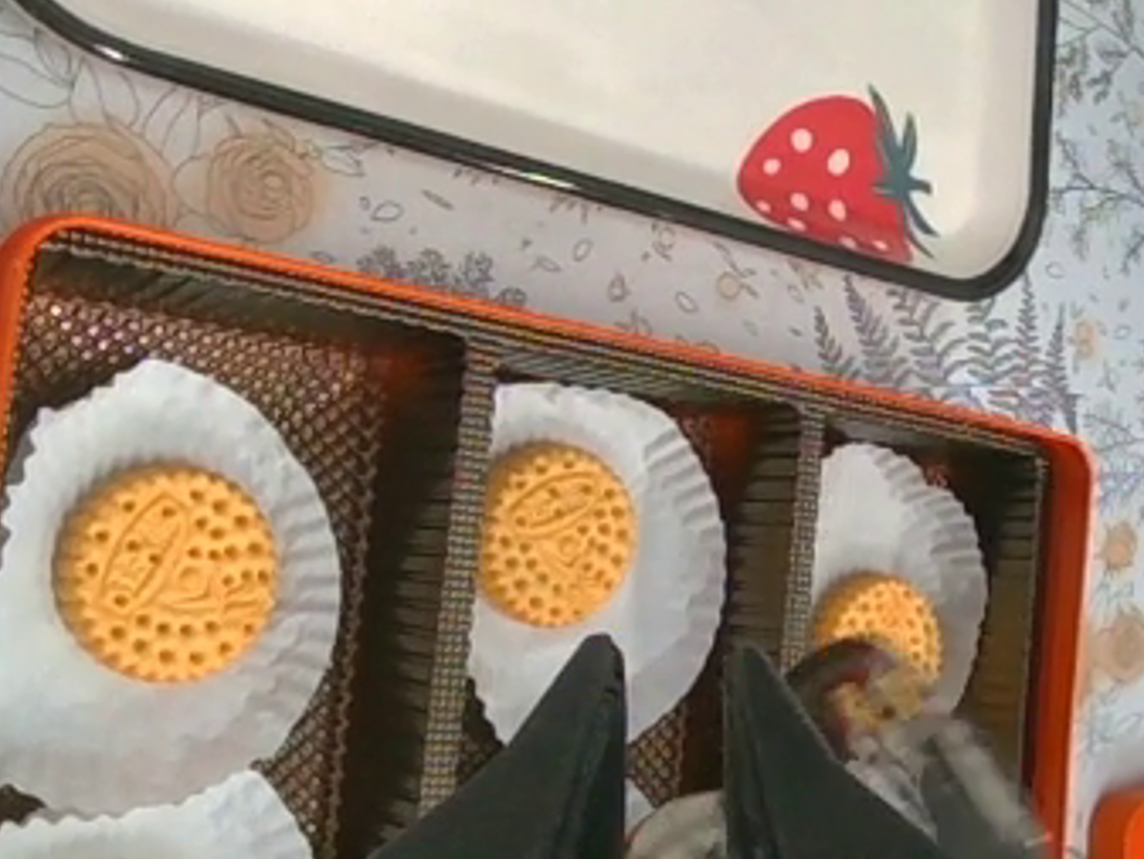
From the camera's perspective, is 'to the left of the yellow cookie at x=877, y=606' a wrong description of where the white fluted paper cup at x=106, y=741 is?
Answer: No
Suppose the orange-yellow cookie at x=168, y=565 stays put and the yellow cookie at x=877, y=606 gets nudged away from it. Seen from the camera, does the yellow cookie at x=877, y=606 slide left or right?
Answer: Right
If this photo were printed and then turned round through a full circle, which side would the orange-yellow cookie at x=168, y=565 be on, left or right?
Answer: Left
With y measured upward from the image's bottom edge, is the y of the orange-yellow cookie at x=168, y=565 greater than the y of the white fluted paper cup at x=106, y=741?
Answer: Yes
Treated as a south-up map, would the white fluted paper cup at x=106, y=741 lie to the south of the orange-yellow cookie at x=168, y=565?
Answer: No
